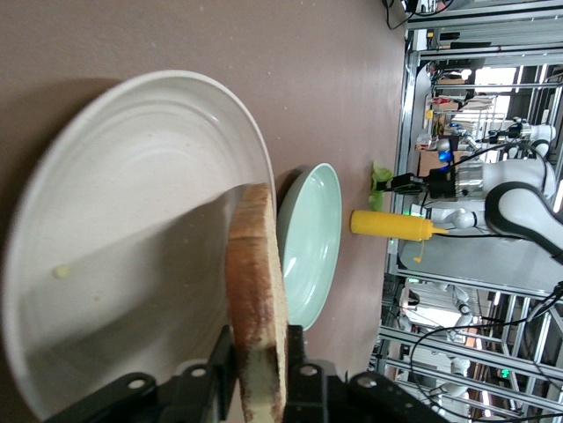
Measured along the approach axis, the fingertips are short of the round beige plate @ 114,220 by 0.7 cm.
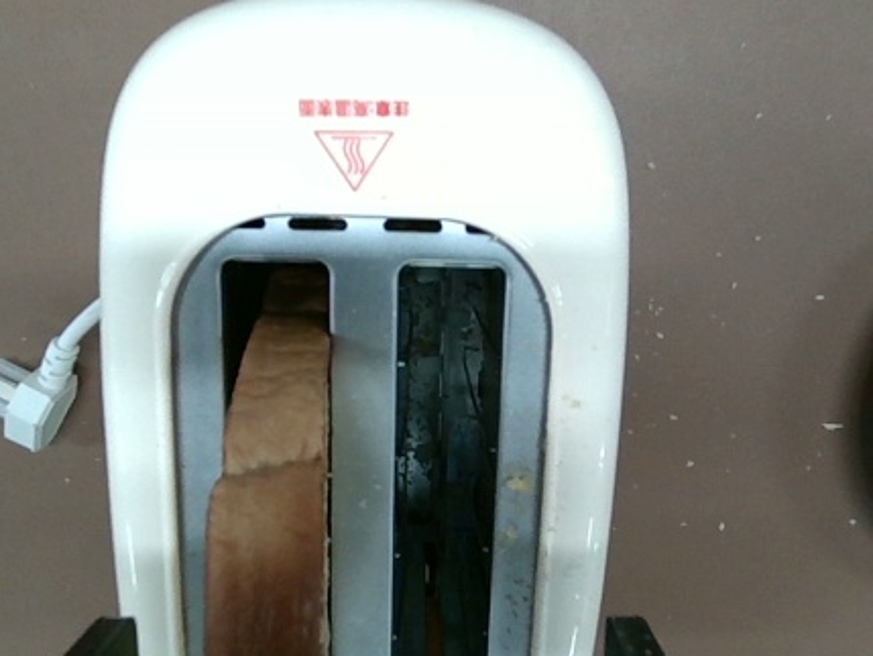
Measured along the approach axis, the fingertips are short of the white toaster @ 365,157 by 1.8 cm.
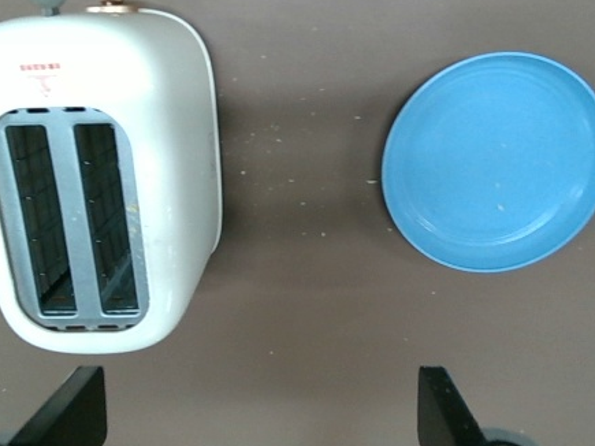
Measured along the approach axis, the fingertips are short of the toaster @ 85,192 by 16.5 cm.
